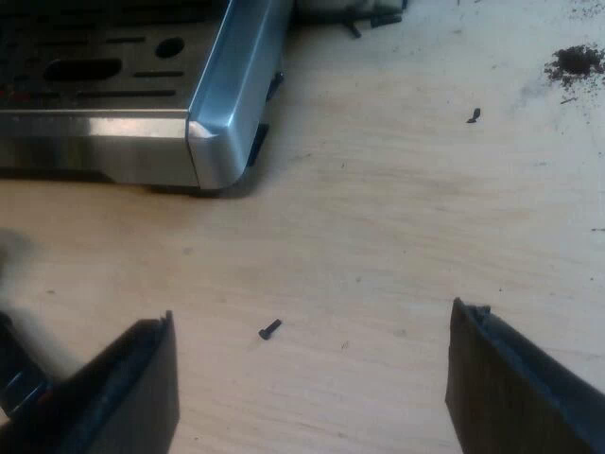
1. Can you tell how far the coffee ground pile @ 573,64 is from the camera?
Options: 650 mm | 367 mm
367 mm
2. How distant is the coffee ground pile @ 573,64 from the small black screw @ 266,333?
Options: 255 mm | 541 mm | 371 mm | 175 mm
255 mm
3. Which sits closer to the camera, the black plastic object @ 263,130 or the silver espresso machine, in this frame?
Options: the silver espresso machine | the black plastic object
the silver espresso machine
